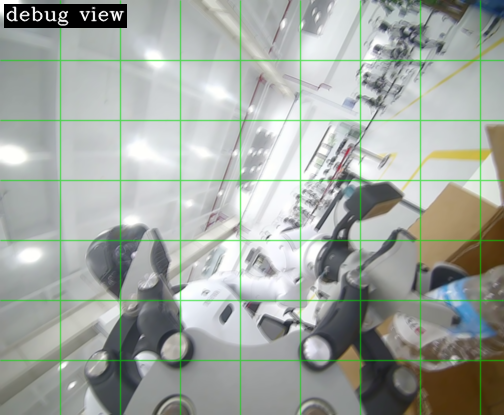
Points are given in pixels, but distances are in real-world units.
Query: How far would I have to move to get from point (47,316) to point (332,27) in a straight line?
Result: Looks like 27.6 feet.
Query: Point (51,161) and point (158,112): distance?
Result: Estimated: 5.6 feet.
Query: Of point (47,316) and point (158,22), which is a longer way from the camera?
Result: Point (47,316) is further away.
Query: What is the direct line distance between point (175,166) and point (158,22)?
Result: 7.8 feet or so.
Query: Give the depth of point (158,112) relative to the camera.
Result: It's 10.7 feet away.
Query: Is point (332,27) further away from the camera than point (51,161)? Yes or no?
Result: yes
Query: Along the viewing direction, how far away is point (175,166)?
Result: Depth: 13.2 feet.
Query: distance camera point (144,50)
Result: The depth is 8.7 feet.
